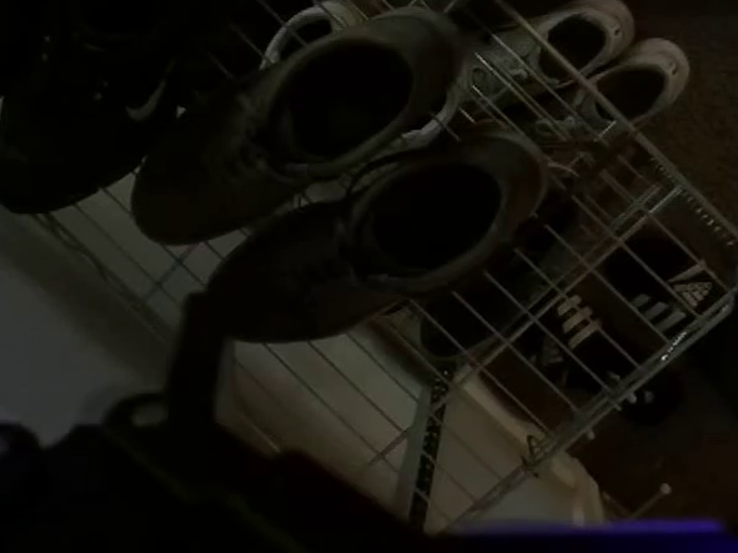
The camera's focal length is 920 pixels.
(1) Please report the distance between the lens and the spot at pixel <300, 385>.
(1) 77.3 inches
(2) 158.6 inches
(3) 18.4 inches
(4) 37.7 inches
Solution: 3
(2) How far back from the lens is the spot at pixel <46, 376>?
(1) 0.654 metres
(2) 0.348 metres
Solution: 2
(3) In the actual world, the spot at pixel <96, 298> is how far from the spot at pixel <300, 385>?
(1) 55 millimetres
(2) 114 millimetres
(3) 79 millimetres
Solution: 2
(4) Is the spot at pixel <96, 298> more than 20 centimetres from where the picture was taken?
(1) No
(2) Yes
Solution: 2
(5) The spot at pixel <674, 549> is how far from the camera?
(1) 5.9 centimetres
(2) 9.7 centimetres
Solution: 2
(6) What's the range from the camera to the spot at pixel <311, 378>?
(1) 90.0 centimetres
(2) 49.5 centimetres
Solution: 2
